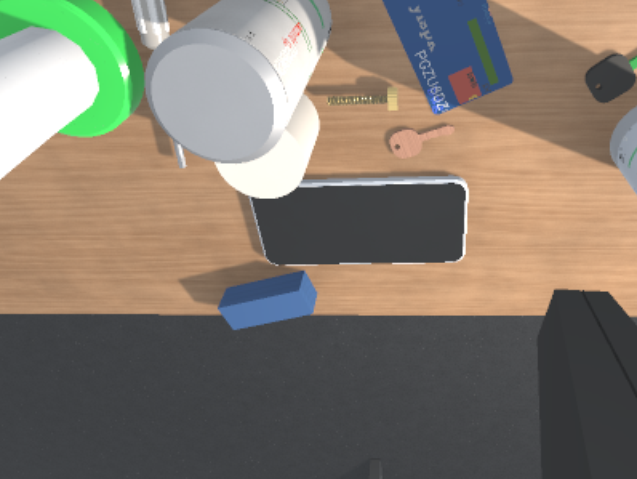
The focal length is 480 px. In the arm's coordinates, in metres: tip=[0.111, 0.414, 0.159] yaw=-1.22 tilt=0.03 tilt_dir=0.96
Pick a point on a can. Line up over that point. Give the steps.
Can: at (240, 68)
Going straight down, the gripper lands at: (477, 53)
Error right in the image ≈ -0.103 m
Error up in the image ≈ 0.030 m, ignoring height (the point only appears below the landing spot because of the viewpoint)
Image right, in the arm's axes = (cos(yaw), sin(yaw)) = (cos(-1.22), sin(-1.22)) = (0.344, -0.939)
Image up, in the arm's axes = (-sin(yaw), cos(yaw)) = (0.939, 0.344)
Move = error right · image right + error up · image up = -0.103 · (0.344, -0.939) + 0.030 · (0.939, 0.344) = (-0.007, 0.107) m
New position = tip + move = (0.111, 0.414) + (-0.007, 0.107) = (0.104, 0.521) m
Distance to move = √((-0.007)² + 0.107²) = 0.107 m
Already lined up (within 0.02 m)? 0.107 ≥ 0.02, so no
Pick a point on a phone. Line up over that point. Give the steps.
Phone: at (365, 221)
Going straight down, the gripper lands at: (477, 53)
Error right in the image ≈ -0.064 m
Error up in the image ≈ -0.127 m
Image right, in the arm's axes = (cos(yaw), sin(yaw)) = (cos(-1.22), sin(-1.22)) = (0.344, -0.939)
Image up, in the arm's axes = (-sin(yaw), cos(yaw)) = (0.939, 0.344)
Move = error right · image right + error up · image up = -0.064 · (0.344, -0.939) + (-0.127) · (0.939, 0.344) = (-0.141, 0.016) m
New position = tip + move = (0.111, 0.414) + (-0.141, 0.016) = (-0.030, 0.430) m
Distance to move = √((-0.141)² + 0.016²) = 0.142 m
Already lined up (within 0.02 m)? 0.142 ≥ 0.02, so no
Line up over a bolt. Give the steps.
Bolt: at (368, 100)
Going straight down, the gripper lands at: (477, 53)
Error right in the image ≈ -0.064 m
Error up in the image ≈ -0.031 m
Image right, in the arm's axes = (cos(yaw), sin(yaw)) = (cos(-1.22), sin(-1.22)) = (0.344, -0.939)
Image up, in the arm's axes = (-sin(yaw), cos(yaw)) = (0.939, 0.344)
Move = error right · image right + error up · image up = -0.064 · (0.344, -0.939) + (-0.031) · (0.939, 0.344) = (-0.051, 0.049) m
New position = tip + move = (0.111, 0.414) + (-0.051, 0.049) = (0.060, 0.463) m
Distance to move = √((-0.051)² + 0.049²) = 0.071 m
Already lined up (within 0.02 m)? 0.071 ≥ 0.02, so no
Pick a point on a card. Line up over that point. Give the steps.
Card: at (447, 29)
Going straight down, the gripper lands at: (477, 53)
Error right in the image ≈ -0.020 m
Error up in the image ≈ 0.014 m
Image right, in the arm's axes = (cos(yaw), sin(yaw)) = (cos(-1.22), sin(-1.22)) = (0.344, -0.939)
Image up, in the arm's axes = (-sin(yaw), cos(yaw)) = (0.939, 0.344)
Move = error right · image right + error up · image up = -0.020 · (0.344, -0.939) + 0.014 · (0.939, 0.344) = (0.006, 0.024) m
New position = tip + move = (0.111, 0.414) + (0.006, 0.024) = (0.117, 0.438) m
Distance to move = √(0.006² + 0.024²) = 0.025 m
Already lined up (within 0.02 m)? 0.025 ≥ 0.02, so no
